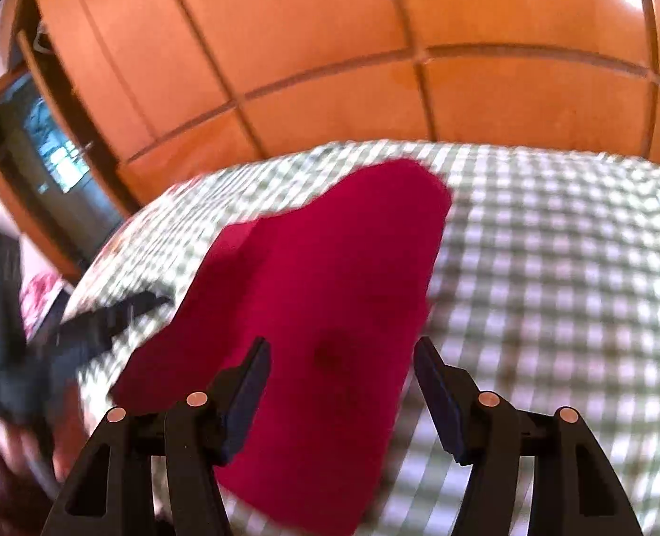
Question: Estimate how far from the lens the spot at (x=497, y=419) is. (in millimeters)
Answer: 60 millimeters

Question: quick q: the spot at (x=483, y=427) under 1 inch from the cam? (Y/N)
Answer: N

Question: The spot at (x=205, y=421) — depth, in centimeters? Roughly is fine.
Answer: 7 centimeters

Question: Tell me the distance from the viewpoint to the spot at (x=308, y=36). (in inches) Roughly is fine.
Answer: 14 inches

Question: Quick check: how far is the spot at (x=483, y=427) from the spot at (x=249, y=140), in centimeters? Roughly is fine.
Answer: 66 centimeters

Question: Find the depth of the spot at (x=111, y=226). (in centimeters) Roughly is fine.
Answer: 244 centimeters

